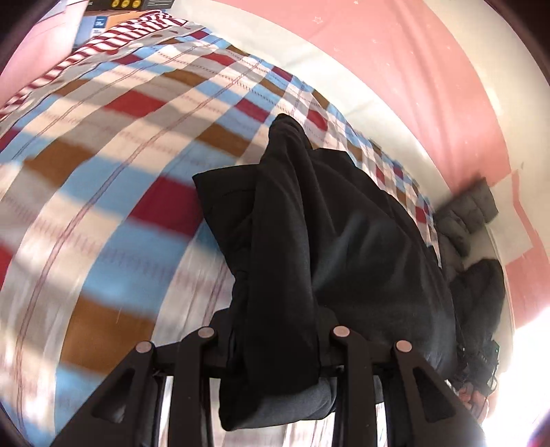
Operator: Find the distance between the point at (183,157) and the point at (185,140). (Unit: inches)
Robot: 1.4
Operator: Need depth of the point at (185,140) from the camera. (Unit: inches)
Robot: 9.6
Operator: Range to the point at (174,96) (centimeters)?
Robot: 26.5
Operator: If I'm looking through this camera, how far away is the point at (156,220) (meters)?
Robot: 0.183
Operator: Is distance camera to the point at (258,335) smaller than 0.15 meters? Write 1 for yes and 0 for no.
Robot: 1
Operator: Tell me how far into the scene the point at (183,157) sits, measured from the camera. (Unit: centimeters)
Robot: 23.1
